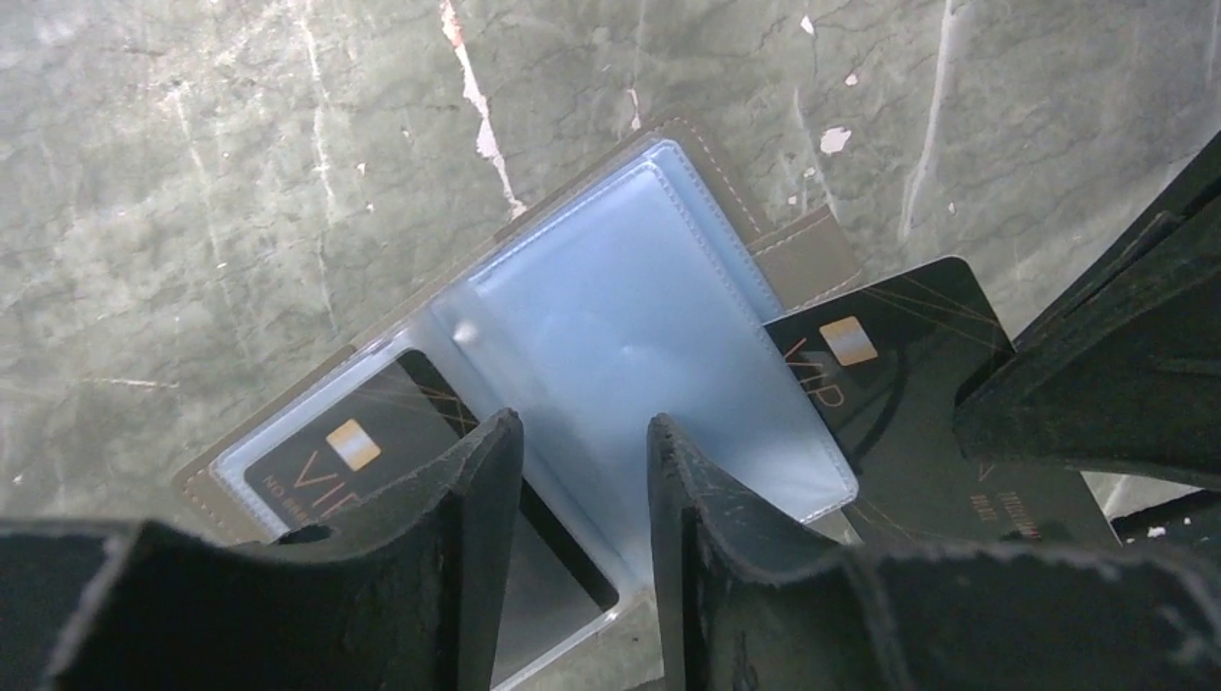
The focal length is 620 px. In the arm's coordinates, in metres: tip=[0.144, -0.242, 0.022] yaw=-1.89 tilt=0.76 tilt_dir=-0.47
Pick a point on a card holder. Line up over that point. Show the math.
Card holder: pixel (604, 323)
Where the gripper would land: (581, 417)
Error right in the image ≈ 0.006 m
Error up in the image ≈ 0.024 m
Image right, in the arm's axes = (cos(yaw), sin(yaw)) = (cos(-1.89), sin(-1.89)) = (-0.314, -0.949)
Image up, in the arm's axes = (-sin(yaw), cos(yaw)) = (0.949, -0.314)
Move = error right * image right + error up * image up = 0.006 * (-0.314, -0.949) + 0.024 * (0.949, -0.314) = (0.021, -0.013) m
Target = tip + move = (0.144, -0.242) + (0.021, -0.013) = (0.165, -0.255) m
Distance to move = sqrt(0.021^2 + (-0.013)^2) = 0.025 m
Lined up to begin with (within 0.02 m)? 0.025 >= 0.02, so no
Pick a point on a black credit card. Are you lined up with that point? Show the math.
Black credit card: pixel (891, 349)
Where the gripper would land: (581, 417)
Error right in the image ≈ 0.061 m
Error up in the image ≈ 0.021 m
Image right, in the arm's axes = (cos(yaw), sin(yaw)) = (cos(-1.89), sin(-1.89)) = (-0.314, -0.949)
Image up, in the arm's axes = (-sin(yaw), cos(yaw)) = (0.949, -0.314)
Move = error right * image right + error up * image up = 0.061 * (-0.314, -0.949) + 0.021 * (0.949, -0.314) = (0.001, -0.064) m
Target = tip + move = (0.144, -0.242) + (0.001, -0.064) = (0.145, -0.306) m
Distance to move = sqrt(0.001^2 + (-0.064)^2) = 0.064 m
Lined up (within 0.02 m)? 0.064 >= 0.02, so no
